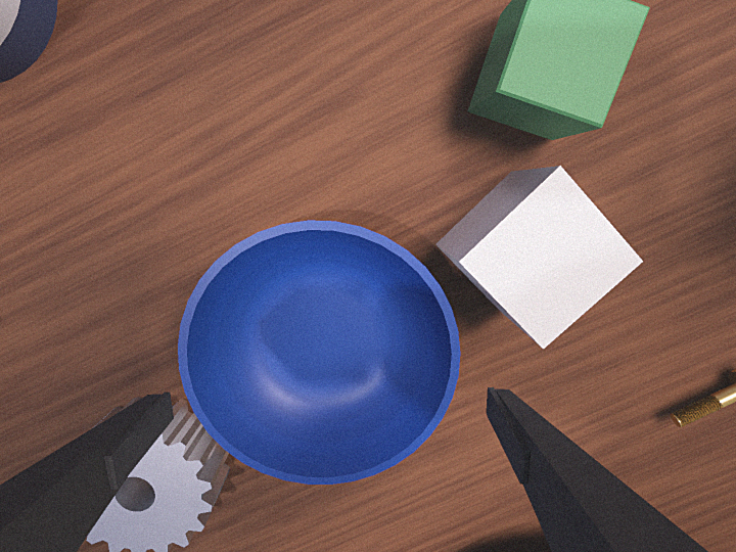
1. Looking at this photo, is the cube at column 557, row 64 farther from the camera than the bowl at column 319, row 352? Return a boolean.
false
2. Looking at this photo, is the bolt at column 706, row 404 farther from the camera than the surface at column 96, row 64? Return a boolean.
true
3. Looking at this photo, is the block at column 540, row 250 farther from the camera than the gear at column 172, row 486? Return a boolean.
false
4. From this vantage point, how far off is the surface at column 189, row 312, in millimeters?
roughly 136 mm
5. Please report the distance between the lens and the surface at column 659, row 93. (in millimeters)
roughly 149 mm
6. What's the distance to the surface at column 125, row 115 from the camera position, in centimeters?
roughly 14.7 cm
